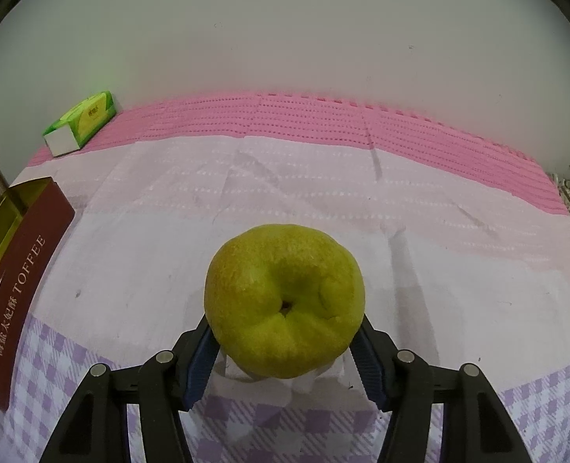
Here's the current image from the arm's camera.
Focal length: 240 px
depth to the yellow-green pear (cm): 8
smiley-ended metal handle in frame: false
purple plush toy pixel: not visible
